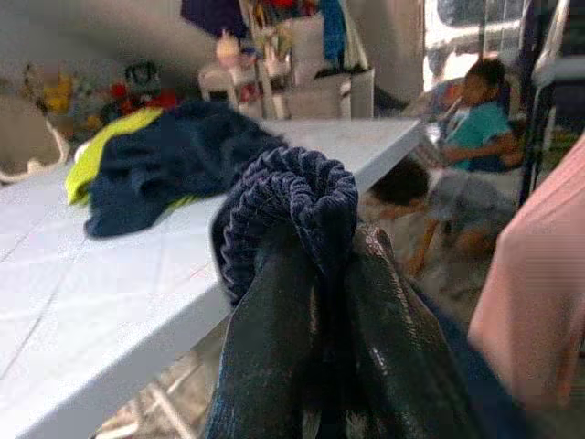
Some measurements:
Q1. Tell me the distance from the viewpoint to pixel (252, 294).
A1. 7 cm, roughly.

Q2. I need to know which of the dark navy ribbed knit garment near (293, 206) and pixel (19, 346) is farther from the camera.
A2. Pixel (19, 346) is further away.

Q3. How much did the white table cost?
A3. I can't tell from the photo.

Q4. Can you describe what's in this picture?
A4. A dark gripper holds a bunched-up navy cloth beside a white table with dark blue and yellow-green fabric on it, while two children sit in the cluttered background.

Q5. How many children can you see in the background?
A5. There are two children in the background.

